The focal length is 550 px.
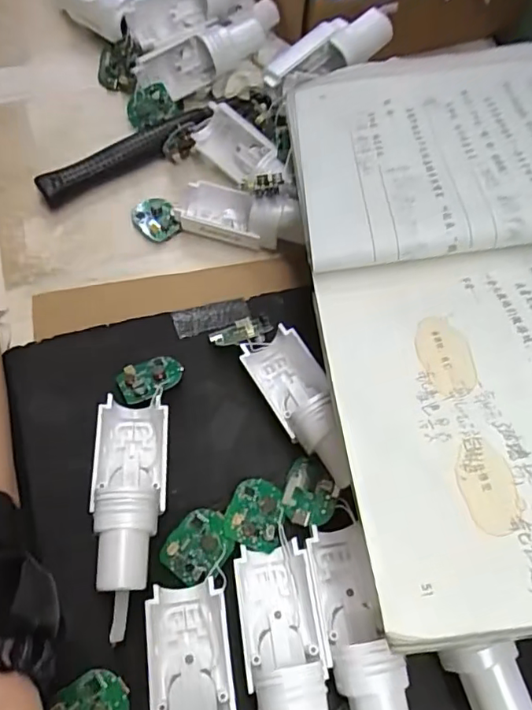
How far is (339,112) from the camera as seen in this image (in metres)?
0.327

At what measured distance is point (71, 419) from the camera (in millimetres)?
298

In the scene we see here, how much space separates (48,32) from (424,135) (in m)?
0.330

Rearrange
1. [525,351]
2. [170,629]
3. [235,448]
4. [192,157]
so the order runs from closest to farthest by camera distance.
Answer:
[525,351] → [170,629] → [235,448] → [192,157]

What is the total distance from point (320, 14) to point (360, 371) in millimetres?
283

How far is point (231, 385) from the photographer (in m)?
0.307

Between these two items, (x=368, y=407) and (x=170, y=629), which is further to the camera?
(x=170, y=629)

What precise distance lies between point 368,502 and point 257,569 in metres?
0.082

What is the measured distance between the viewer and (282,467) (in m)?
0.290

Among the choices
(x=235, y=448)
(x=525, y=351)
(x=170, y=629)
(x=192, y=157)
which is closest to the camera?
(x=525, y=351)

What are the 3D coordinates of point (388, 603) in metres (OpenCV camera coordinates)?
(0.043, 0.088, 0.193)

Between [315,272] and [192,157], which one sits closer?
[315,272]

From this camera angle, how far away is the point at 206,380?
31.0 centimetres

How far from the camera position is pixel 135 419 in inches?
11.46

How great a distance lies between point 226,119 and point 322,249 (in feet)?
0.515

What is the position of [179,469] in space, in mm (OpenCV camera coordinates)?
(-47, 63, 300)

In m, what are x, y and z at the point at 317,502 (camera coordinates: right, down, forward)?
(0.026, 0.074, 0.274)

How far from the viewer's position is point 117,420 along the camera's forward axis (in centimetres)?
28.9

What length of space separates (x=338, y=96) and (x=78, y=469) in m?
0.268

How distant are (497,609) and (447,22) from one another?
418 millimetres

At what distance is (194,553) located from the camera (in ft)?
0.864

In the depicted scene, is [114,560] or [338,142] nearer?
[114,560]

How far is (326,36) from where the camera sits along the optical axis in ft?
1.219
